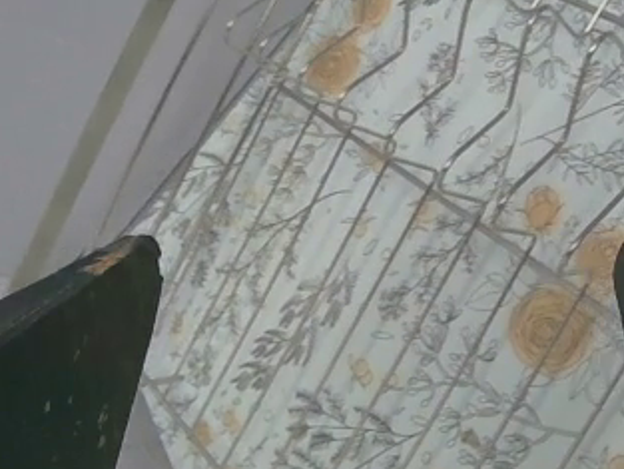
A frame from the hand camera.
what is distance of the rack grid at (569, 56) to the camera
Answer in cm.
approx. 36.0 centimetres
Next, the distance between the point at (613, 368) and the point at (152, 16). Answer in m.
approx. 0.292 metres
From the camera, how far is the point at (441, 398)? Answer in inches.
approx. 15.1 inches
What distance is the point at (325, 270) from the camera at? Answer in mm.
approx. 441 millimetres
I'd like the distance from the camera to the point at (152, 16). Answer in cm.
approx. 42.2 centimetres
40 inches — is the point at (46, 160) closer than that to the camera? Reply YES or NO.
YES
